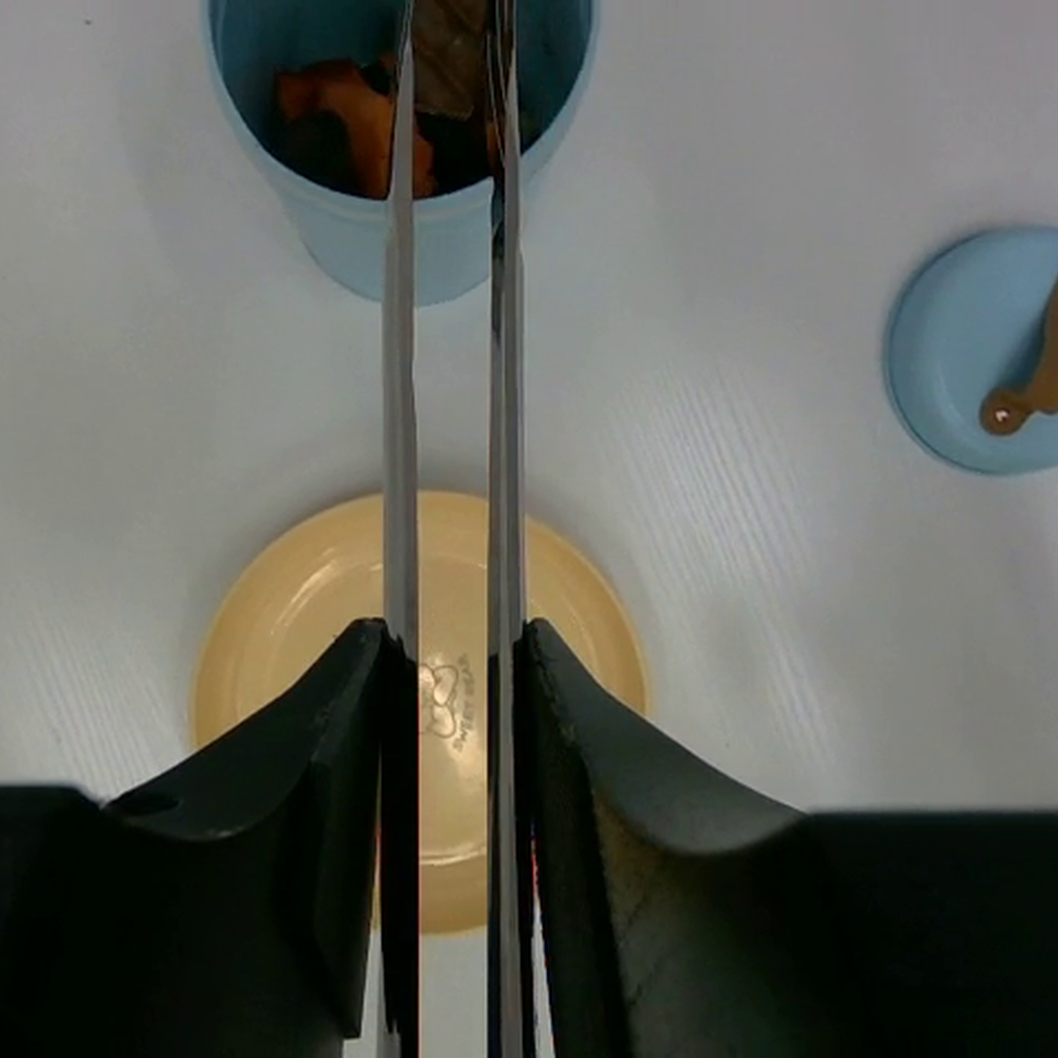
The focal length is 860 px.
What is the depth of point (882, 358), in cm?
38.5
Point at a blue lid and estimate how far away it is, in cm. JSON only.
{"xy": [966, 329], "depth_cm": 36.4}
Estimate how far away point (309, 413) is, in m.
0.384
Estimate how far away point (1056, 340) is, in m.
0.352
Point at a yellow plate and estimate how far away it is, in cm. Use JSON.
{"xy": [314, 583], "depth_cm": 38.1}
